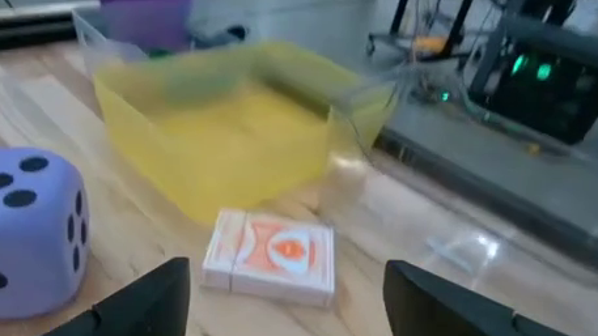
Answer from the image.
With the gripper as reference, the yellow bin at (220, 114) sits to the left.
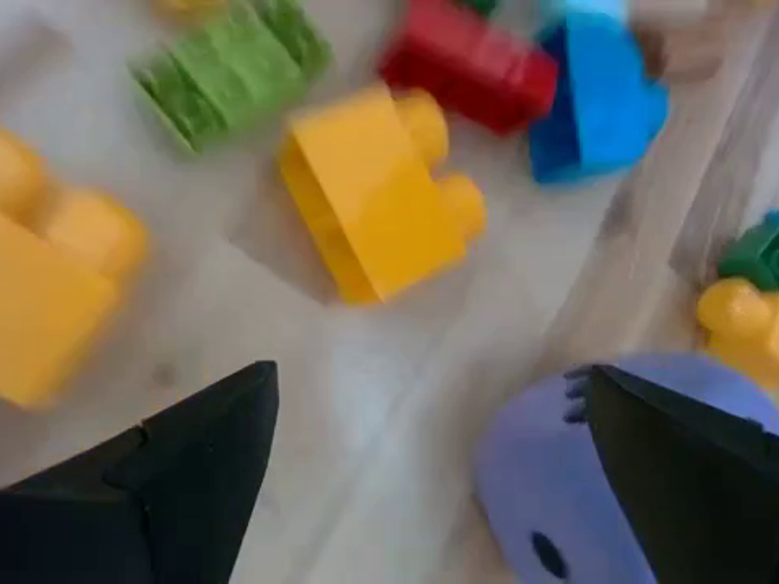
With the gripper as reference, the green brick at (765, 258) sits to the right.
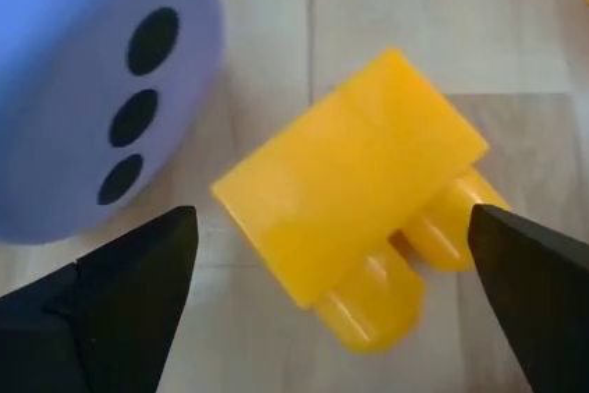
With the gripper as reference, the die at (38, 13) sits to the left.
